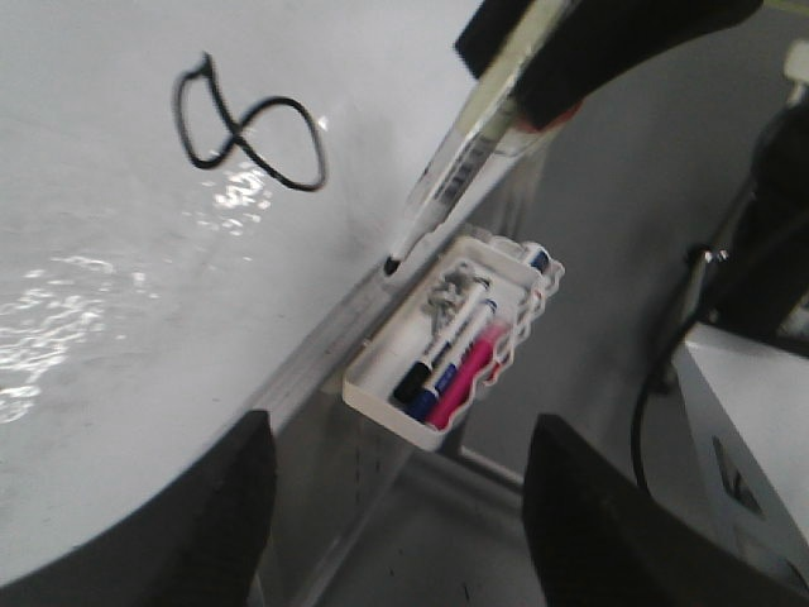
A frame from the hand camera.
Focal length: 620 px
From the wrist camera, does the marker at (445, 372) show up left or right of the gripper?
Right.

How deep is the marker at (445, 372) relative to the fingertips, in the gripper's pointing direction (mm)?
About 319 mm.

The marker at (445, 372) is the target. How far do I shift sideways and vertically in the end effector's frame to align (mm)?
Right by 35 mm, down by 160 mm.

